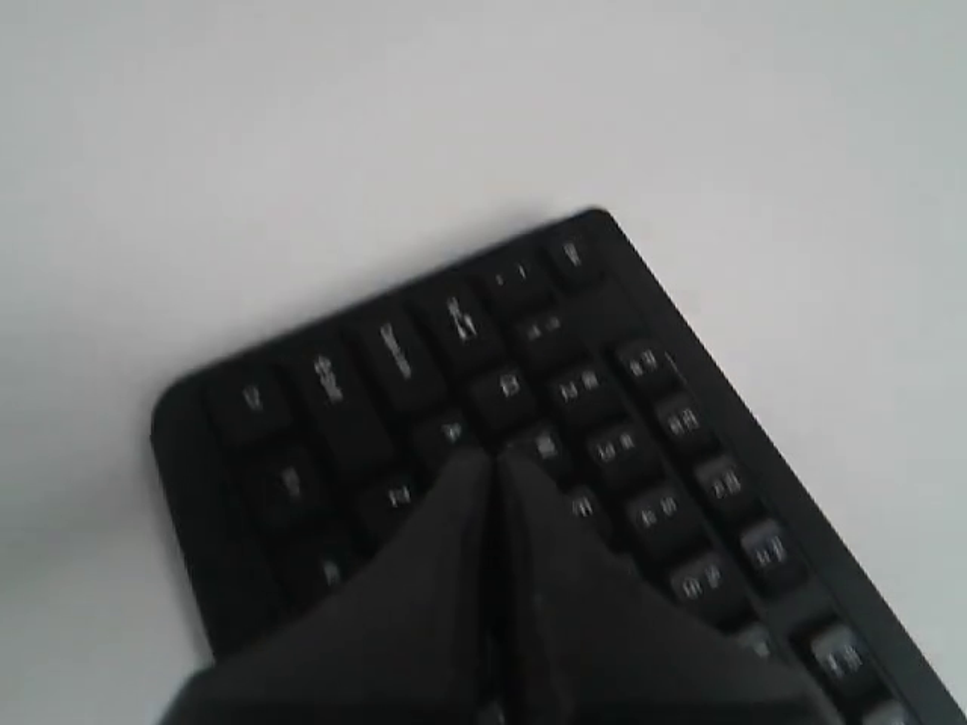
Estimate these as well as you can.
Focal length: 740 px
The keyboard at pixel x=648, y=437 sits 83 mm from the gripper's fingertips.
